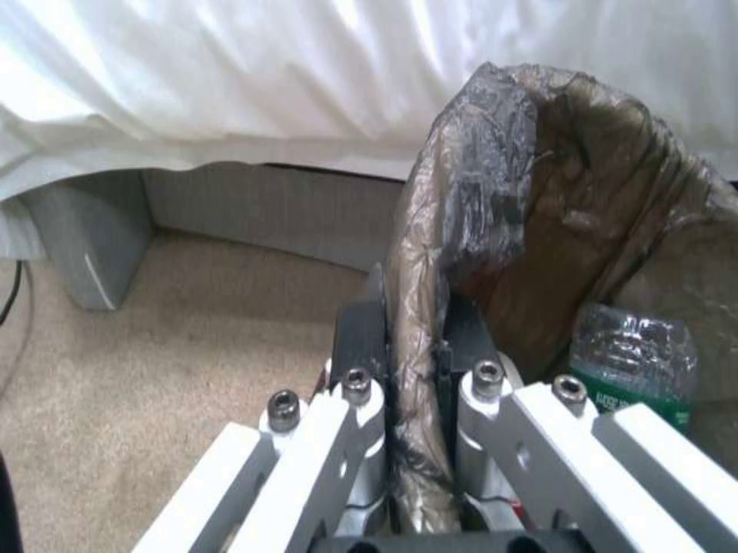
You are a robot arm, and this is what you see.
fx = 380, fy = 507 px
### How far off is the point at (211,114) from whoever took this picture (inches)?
17.5 inches

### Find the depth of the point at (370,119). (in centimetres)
43.1 centimetres

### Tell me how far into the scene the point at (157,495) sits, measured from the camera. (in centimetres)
51.4 centimetres

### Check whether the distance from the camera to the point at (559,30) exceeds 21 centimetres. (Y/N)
Y

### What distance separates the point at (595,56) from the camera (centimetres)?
36.5 centimetres

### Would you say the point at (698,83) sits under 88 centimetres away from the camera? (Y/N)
Y

